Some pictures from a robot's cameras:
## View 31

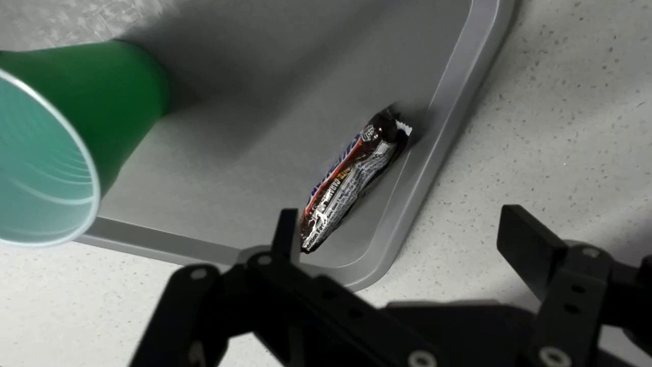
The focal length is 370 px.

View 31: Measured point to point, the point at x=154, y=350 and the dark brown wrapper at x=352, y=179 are 0.197 meters apart.
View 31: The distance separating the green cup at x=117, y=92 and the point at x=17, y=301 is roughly 0.328 meters.
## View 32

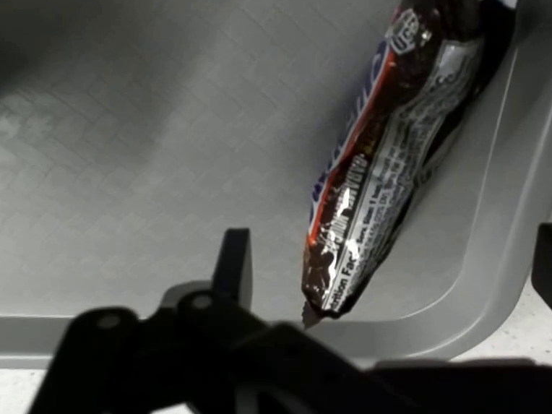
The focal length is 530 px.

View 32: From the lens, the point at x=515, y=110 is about 0.172 meters away.
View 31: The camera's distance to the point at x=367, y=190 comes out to 0.289 meters.
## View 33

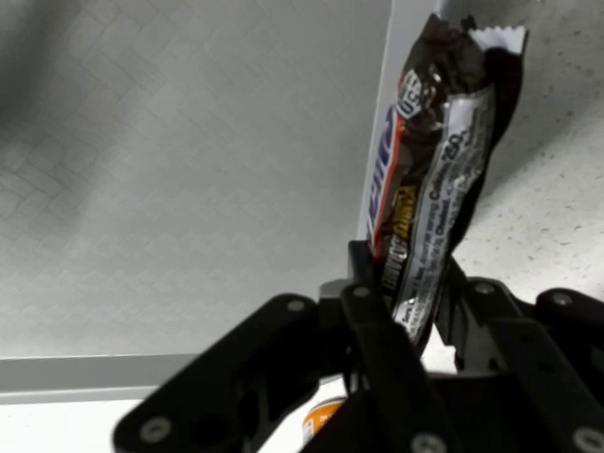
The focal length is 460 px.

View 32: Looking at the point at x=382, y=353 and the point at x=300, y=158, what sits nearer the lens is the point at x=300, y=158.
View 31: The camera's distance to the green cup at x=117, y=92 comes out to 0.174 meters.
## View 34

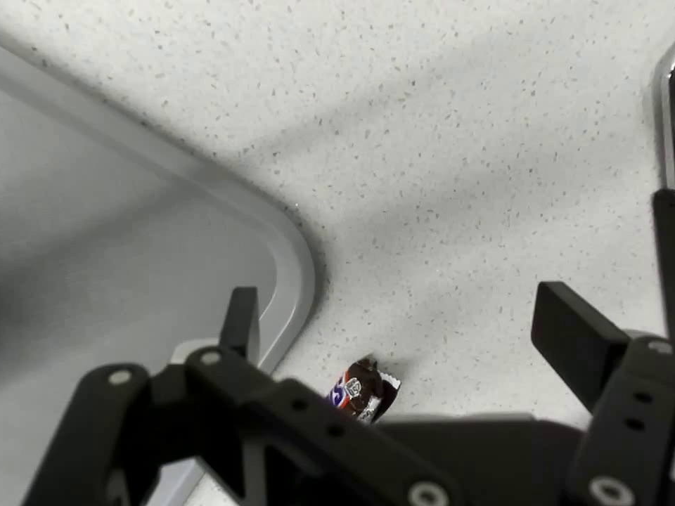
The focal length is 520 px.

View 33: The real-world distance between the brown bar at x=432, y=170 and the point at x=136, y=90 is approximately 0.103 meters.
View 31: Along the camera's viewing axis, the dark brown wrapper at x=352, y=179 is 0.267 meters out.
